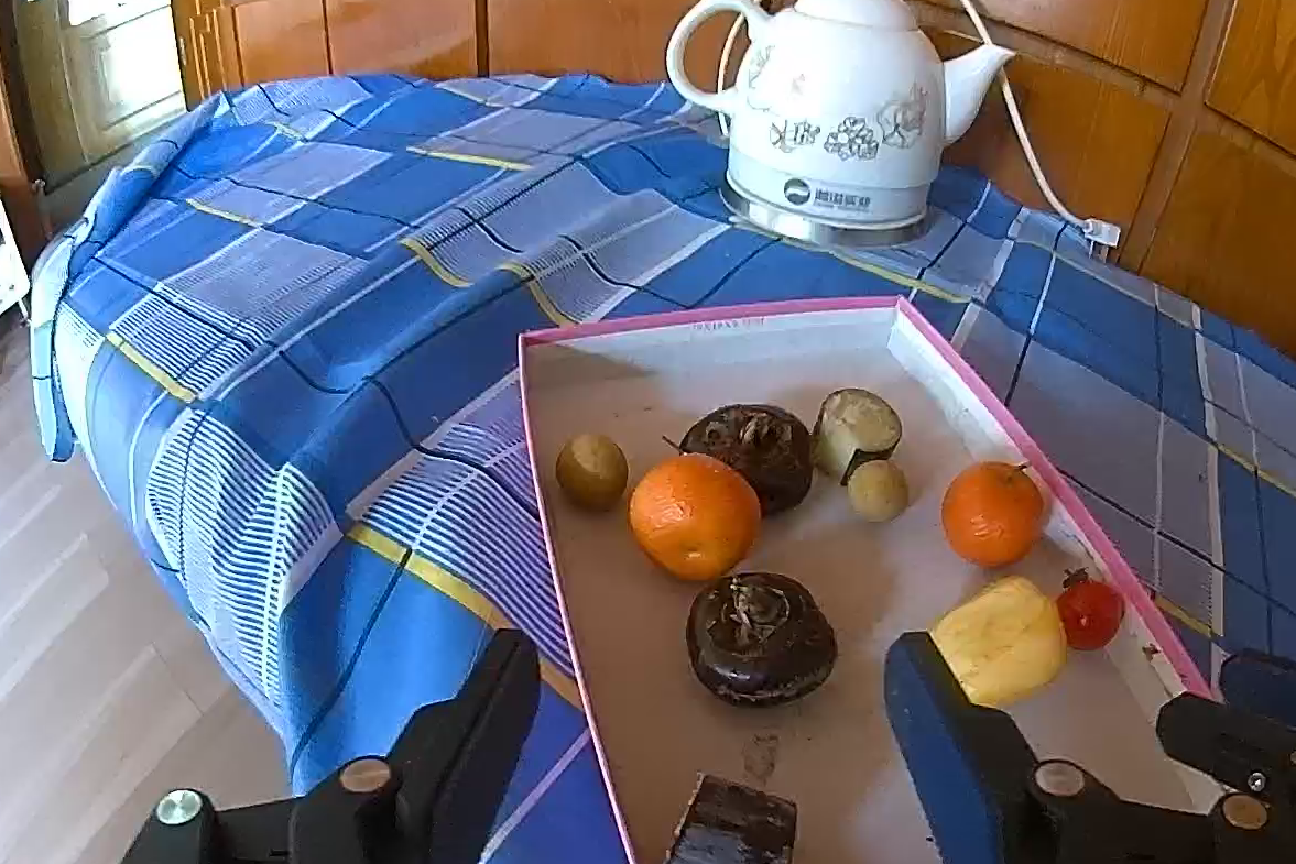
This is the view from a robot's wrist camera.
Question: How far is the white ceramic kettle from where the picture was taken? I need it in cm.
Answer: about 36.9 centimetres

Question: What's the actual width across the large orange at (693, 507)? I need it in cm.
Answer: about 4.0 centimetres

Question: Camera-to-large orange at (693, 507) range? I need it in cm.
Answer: about 20.9 centimetres

